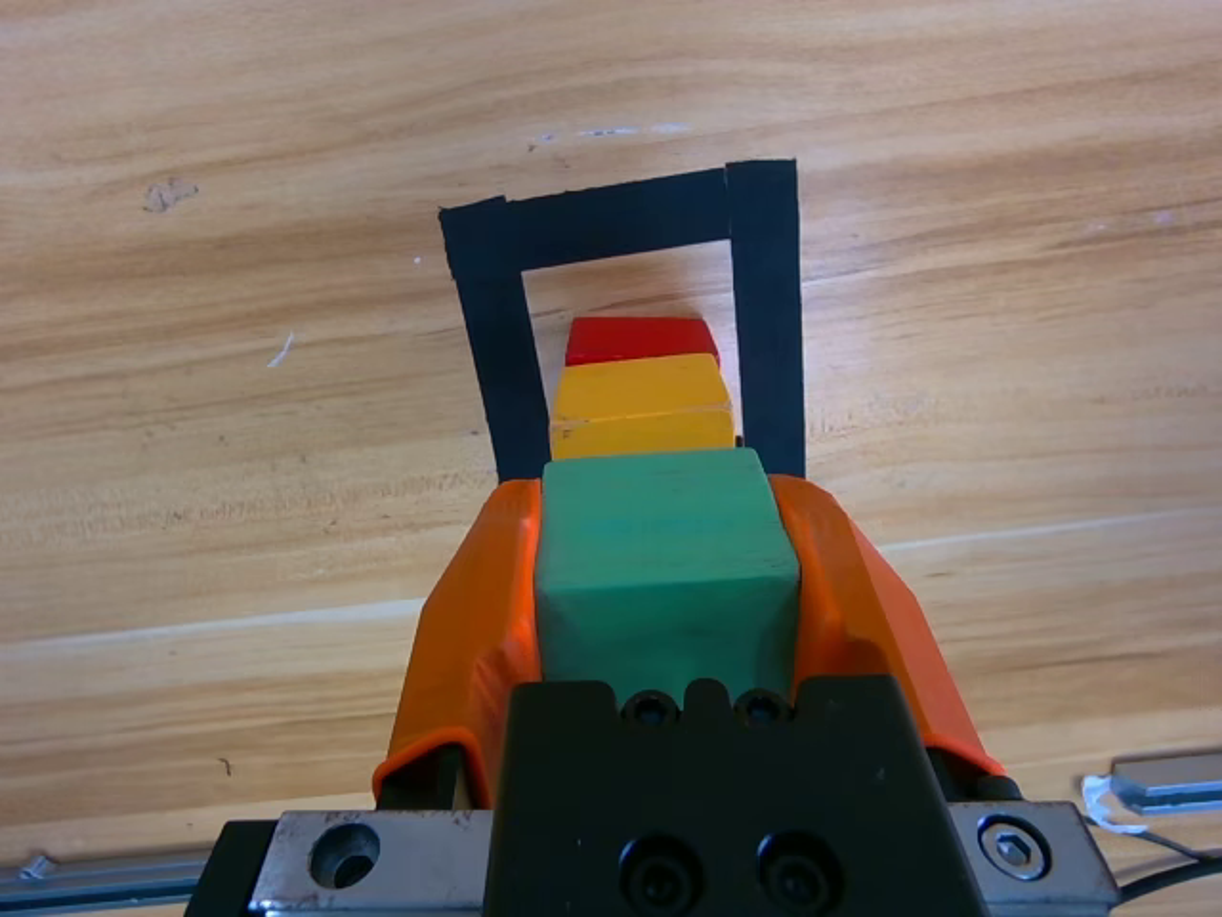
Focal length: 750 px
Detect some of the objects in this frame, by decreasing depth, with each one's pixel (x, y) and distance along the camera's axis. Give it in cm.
1. metal rail: [44, 885], 31.9 cm
2. black tape: [751, 205], 21.4 cm
3. red block: [590, 339], 21.2 cm
4. yellow block: [674, 402], 15.5 cm

